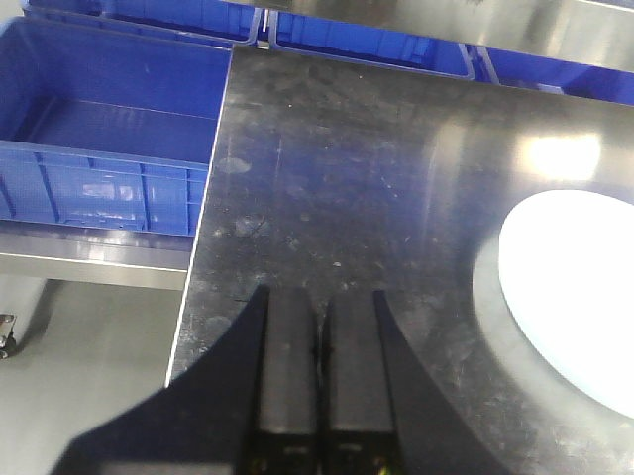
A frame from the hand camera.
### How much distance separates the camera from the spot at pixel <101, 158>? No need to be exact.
676 mm

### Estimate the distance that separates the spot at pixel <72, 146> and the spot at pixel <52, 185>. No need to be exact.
204 mm

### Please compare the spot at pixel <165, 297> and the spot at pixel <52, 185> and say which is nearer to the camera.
the spot at pixel <52, 185>

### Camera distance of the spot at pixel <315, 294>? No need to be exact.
312 mm

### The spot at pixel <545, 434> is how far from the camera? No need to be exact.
279 mm

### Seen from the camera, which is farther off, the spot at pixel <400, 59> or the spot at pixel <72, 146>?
the spot at pixel <400, 59>

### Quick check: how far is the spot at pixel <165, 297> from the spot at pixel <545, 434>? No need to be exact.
1064 mm

